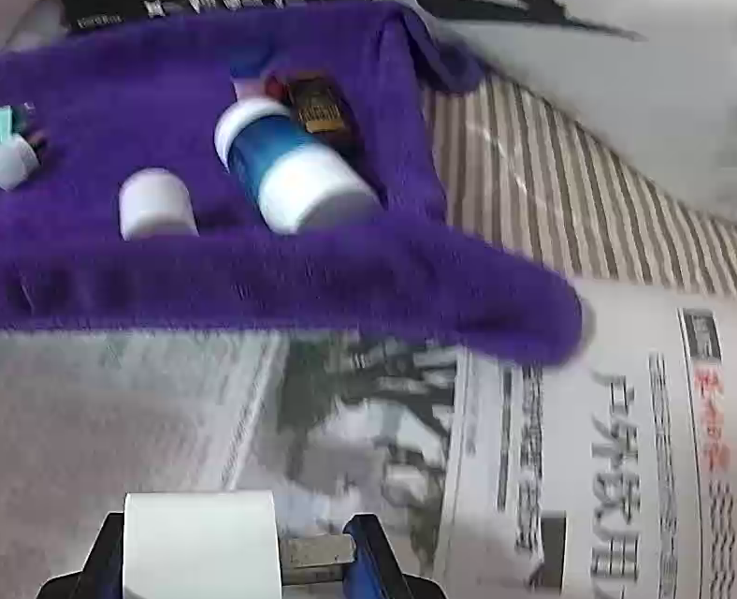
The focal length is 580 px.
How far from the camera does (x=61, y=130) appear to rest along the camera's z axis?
0.960ft

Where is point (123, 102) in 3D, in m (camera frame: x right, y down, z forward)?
(-0.138, -0.122, 0.306)

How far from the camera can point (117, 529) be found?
97 mm

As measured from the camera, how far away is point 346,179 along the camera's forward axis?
0.620 feet

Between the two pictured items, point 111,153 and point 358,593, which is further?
point 111,153

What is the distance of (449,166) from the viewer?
0.852 ft

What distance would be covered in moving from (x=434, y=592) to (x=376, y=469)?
72mm

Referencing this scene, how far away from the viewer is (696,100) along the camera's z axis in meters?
0.207

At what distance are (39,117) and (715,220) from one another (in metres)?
0.382

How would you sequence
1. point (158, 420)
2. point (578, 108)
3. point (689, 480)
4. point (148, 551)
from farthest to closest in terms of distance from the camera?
1. point (578, 108)
2. point (158, 420)
3. point (689, 480)
4. point (148, 551)

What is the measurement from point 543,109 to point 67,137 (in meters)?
0.263

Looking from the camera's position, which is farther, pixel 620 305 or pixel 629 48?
pixel 629 48

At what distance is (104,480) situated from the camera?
0.158m

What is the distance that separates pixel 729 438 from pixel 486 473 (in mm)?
85

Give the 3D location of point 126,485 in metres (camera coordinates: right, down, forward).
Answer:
(-0.073, 0.056, 0.157)

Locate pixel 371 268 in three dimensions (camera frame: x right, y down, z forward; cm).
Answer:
(0.1, -0.9, 17.1)

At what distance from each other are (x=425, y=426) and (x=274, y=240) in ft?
0.235

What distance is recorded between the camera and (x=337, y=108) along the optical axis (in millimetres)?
269

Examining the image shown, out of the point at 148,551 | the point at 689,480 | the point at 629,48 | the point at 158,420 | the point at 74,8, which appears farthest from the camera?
the point at 74,8

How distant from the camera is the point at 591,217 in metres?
0.237

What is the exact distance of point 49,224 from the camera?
0.235 meters

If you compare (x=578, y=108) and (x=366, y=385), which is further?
(x=578, y=108)

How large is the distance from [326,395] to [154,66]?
0.822 ft
